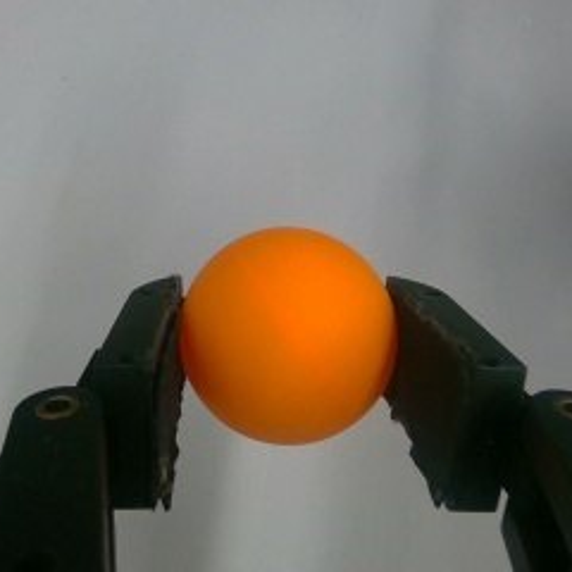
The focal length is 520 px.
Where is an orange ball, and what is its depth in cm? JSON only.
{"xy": [289, 320], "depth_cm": 7.5}
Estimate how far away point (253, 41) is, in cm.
26.5
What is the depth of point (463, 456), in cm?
6.6
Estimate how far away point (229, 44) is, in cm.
26.6
